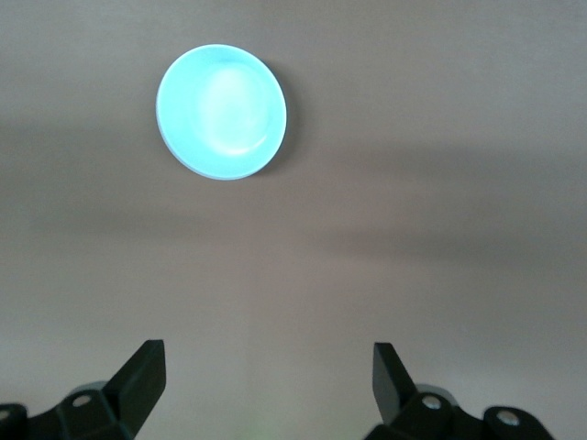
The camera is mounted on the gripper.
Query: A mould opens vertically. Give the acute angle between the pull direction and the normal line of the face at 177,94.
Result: 50°
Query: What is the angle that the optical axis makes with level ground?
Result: 68°
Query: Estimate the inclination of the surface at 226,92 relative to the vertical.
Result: 84°
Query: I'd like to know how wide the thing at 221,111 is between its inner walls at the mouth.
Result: 4 inches
